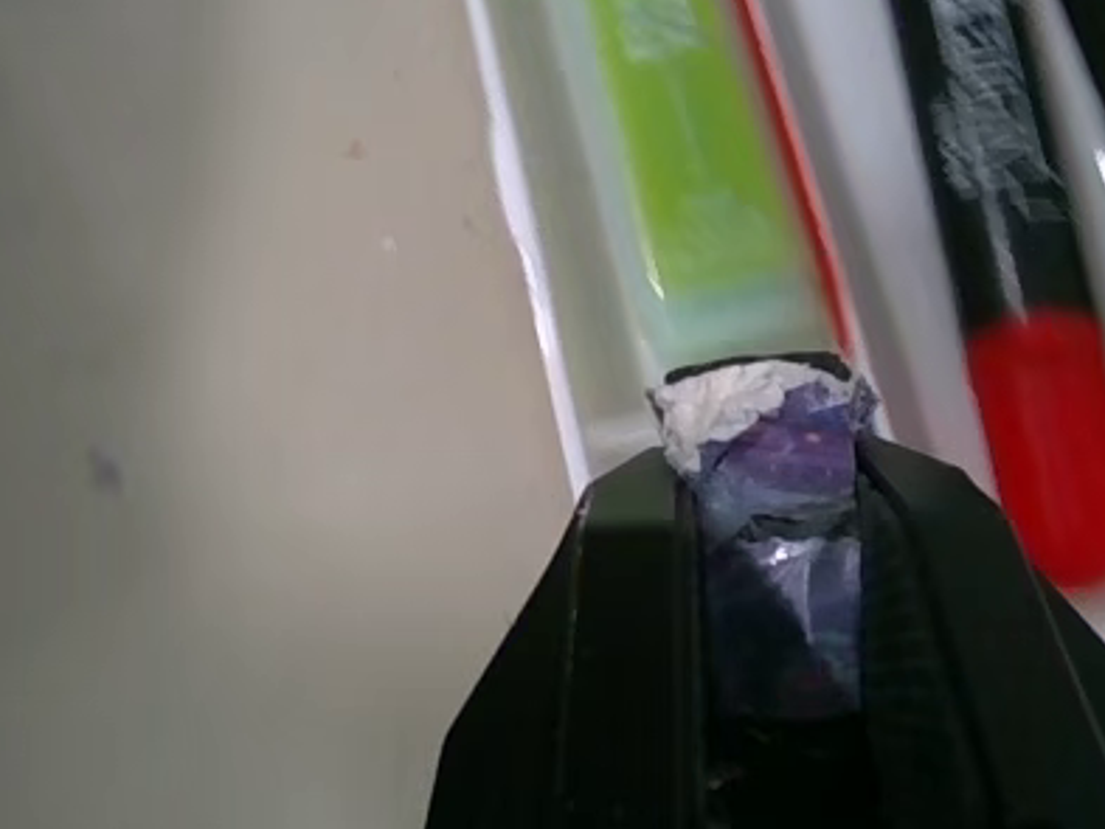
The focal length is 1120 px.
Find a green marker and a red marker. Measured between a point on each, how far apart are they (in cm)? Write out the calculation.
Green marker: pixel (664, 91), depth ≈ 15.9 cm
Red marker: pixel (1038, 358), depth ≈ 14.6 cm
Difference across the image ≈ 6.3 cm
Depth difference = 15.9 - 14.6 = 1.3 cm
Total distance = sqrt(difference across the image^2 + depth difference^2) = sqrt(6.3^2 + 1.3^2) = 6.4 cm
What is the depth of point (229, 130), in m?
0.186
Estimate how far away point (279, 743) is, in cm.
15.9
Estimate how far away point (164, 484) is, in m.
0.171
